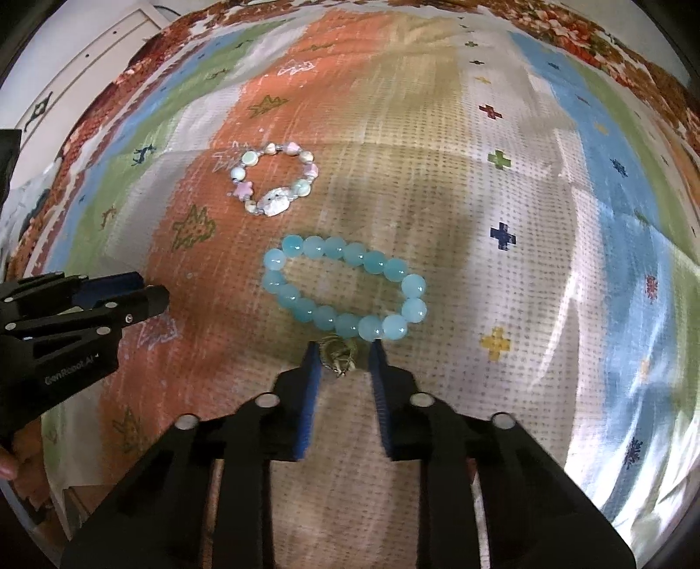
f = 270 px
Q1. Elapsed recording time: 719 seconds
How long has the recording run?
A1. 719 seconds

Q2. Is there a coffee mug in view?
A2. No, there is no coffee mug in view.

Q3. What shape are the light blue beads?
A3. Round, like small balls

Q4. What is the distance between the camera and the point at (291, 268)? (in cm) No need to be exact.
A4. 14

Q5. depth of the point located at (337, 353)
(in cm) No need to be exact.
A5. 12

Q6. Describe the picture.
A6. A black gripper is over a striped cloth with two beaded bracelets and a small gold-coloured item on it, and another black gripper is at the left.

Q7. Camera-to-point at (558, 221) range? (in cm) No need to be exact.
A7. 12

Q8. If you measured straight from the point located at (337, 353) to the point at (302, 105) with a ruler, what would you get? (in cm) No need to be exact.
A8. 19

